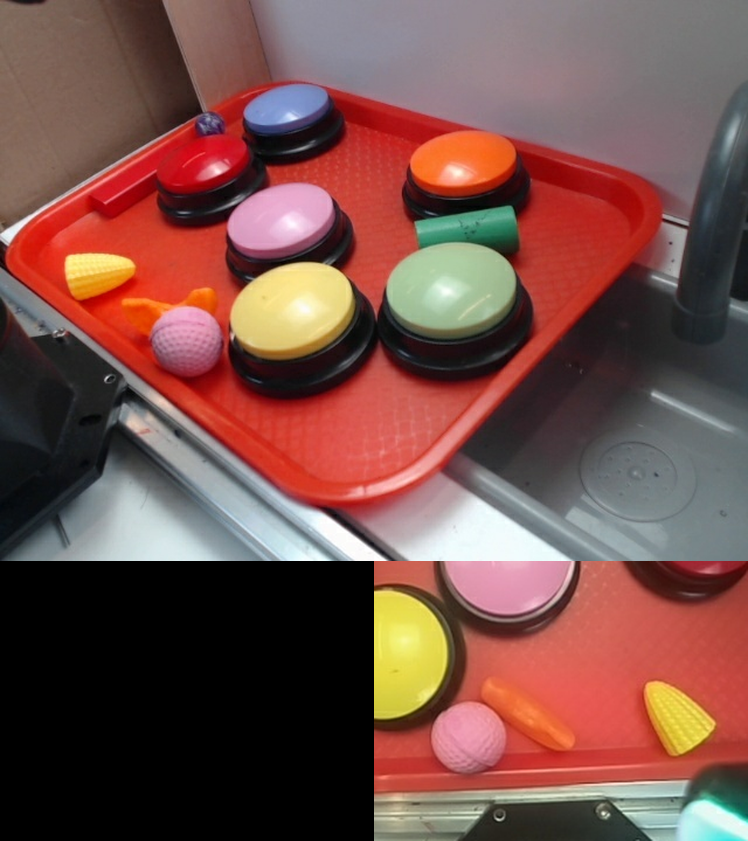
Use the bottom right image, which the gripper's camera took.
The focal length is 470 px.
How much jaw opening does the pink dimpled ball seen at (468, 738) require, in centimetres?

~4.0 centimetres

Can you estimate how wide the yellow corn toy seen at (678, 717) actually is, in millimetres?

~28 millimetres

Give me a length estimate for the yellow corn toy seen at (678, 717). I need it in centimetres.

~4.4 centimetres

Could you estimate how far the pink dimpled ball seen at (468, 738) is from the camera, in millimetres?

~250 millimetres

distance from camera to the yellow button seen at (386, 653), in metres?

~0.247 metres

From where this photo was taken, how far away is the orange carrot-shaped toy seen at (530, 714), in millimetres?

~266 millimetres

